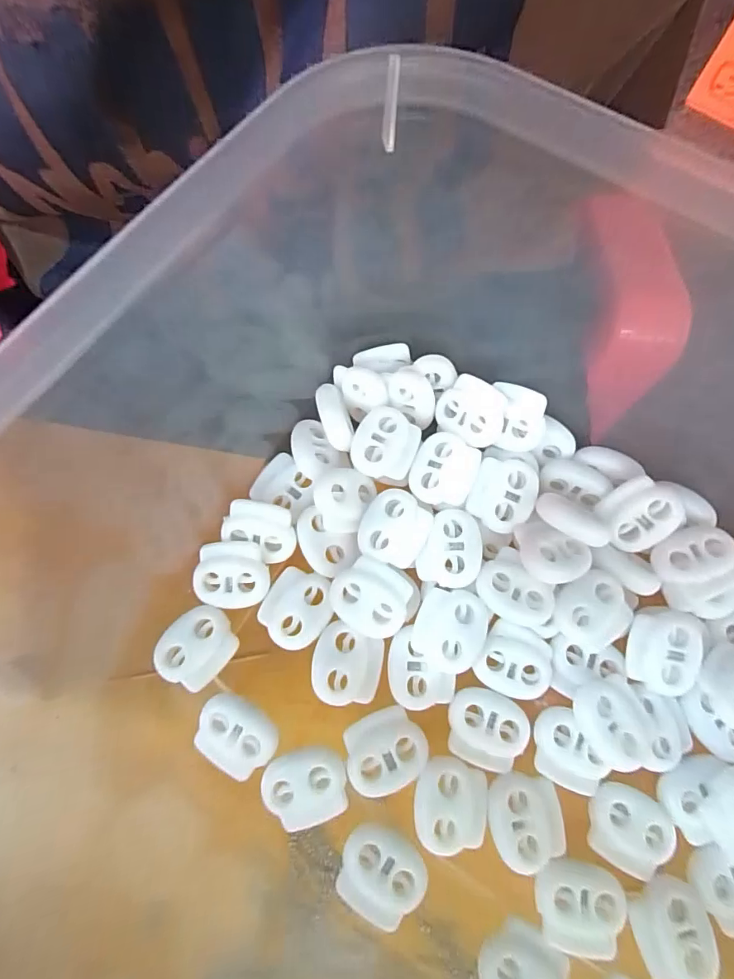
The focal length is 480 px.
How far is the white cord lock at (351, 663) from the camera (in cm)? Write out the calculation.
Opposite edges: (340, 621), (340, 707)
Real span ≈ 2.4 cm
Span in the image = 707 - 621 = 86 px
Depth = focal length · real span / span in the image = 480 · 2.4 / 86 = 13.4 cm
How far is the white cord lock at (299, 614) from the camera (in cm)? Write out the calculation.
Opposite edges: (318, 575), (276, 645)
Real span ≈ 2.3 cm
Span in the image = √((318 - 276)² + (645 - 575)²) = 82 px
Depth = focal length · real span / span in the image = 480 · 2.3 / 82 = 13.5 cm
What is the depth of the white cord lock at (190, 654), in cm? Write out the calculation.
Opposite edges: (224, 612), (166, 681)
Real span ≈ 2.5 cm
Span in the image = √((224 - 166)² + (681 - 612)²) = 90 px
Depth = focal length · real span / span in the image = 480 · 2.5 / 90 = 13.3 cm
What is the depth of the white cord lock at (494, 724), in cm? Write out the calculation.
Opposite edges: (489, 690), (489, 772)
Real span ≈ 2.2 cm
Span in the image = 772 - 690 = 82 px
Depth = focal length · real span / span in the image = 480 · 2.2 / 82 = 12.9 cm
